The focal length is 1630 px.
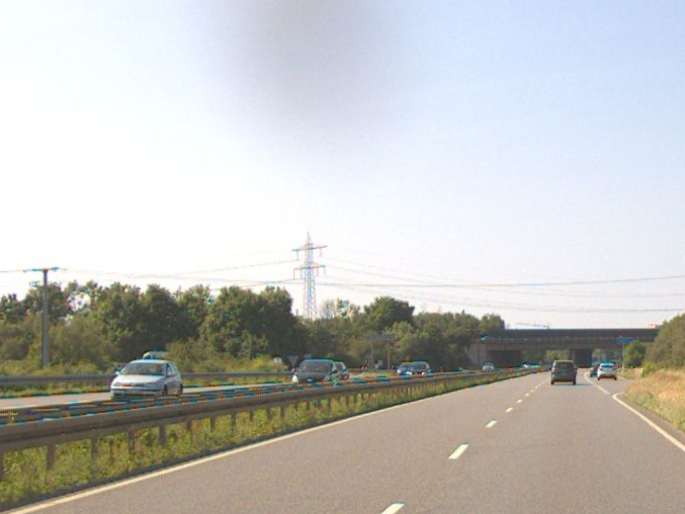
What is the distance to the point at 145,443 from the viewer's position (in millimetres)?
28031

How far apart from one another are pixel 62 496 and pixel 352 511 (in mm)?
4151

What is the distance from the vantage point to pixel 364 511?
16.1 meters

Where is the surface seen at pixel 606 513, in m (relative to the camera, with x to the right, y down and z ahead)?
(2.58, 2.41, 15.88)

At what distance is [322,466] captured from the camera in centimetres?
2319

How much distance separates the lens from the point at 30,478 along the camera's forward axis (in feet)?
66.1

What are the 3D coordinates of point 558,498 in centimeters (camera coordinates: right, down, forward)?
(231, 249, 1753)

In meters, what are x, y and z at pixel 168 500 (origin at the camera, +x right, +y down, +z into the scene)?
(-1.83, 2.48, 17.80)

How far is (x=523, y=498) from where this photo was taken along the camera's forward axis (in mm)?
17515

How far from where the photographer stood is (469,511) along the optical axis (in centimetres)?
1621

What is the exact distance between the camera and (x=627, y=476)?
20923mm

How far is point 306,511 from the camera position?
53.5ft

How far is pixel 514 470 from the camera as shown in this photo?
22.0 m
